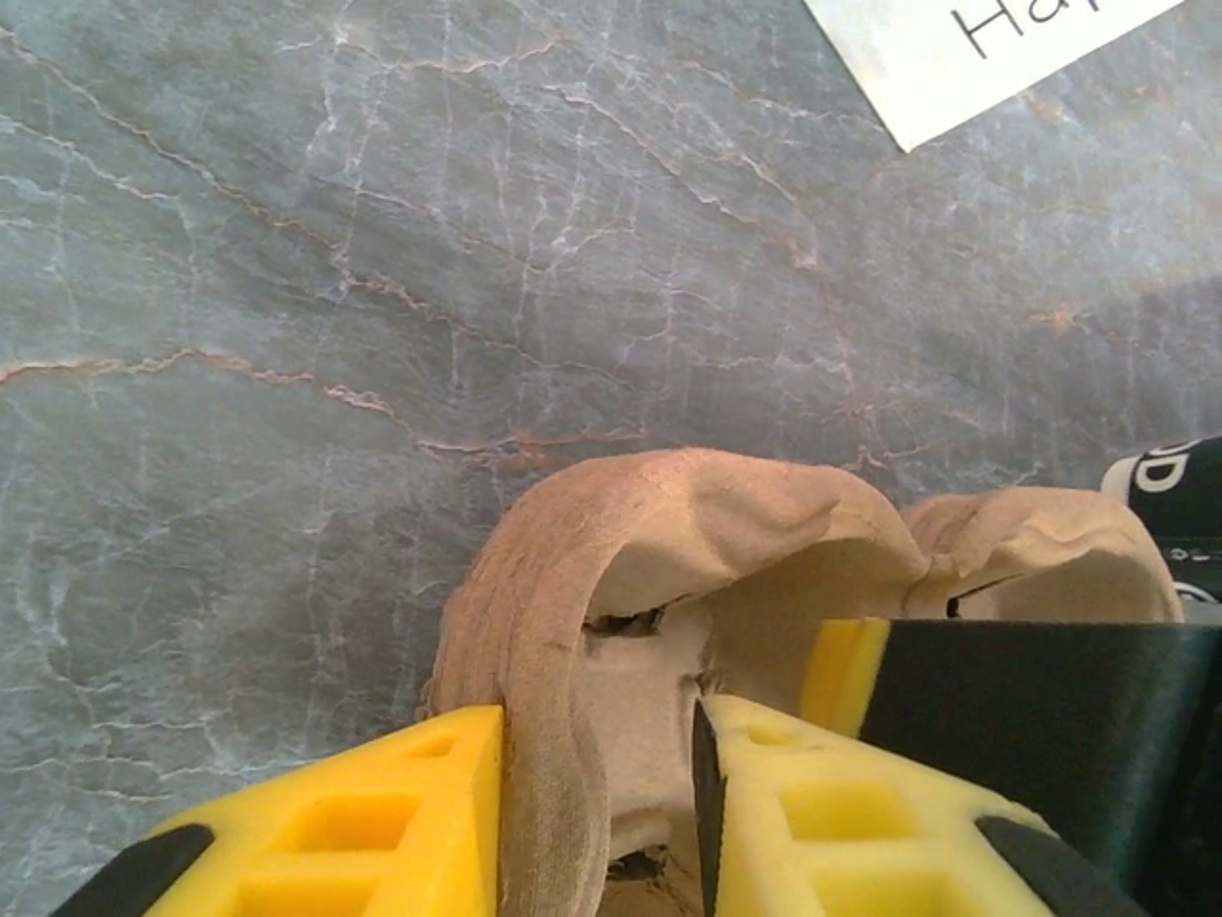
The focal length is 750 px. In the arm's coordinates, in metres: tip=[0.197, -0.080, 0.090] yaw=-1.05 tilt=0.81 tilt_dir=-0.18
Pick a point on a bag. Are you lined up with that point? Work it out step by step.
Bag: pixel (652, 581)
Where the gripper would land if lowered vertically: (401, 665)
Gap right in the picture: about 0.022 m
Gap up in the picture: about 0.018 m
Picture right, in the arm's axes = (cos(yaw), sin(yaw)) = (cos(-1.05), sin(-1.05)) = (0.498, -0.867)
Picture up, in the arm's axes = (-sin(yaw), cos(yaw)) = (0.867, 0.498)
Move = gap right * picture right + gap up * picture up = 0.022 * (0.498, -0.867) + 0.018 * (0.867, 0.498) = (0.027, -0.010) m
Target = tip + move = (0.197, -0.080) + (0.027, -0.010) = (0.224, -0.090) m
Length of the move = sqrt(0.027^2 + (-0.010)^2) = 0.029 m
Lined up (within 0.02 m)? 0.029 >= 0.02, so no
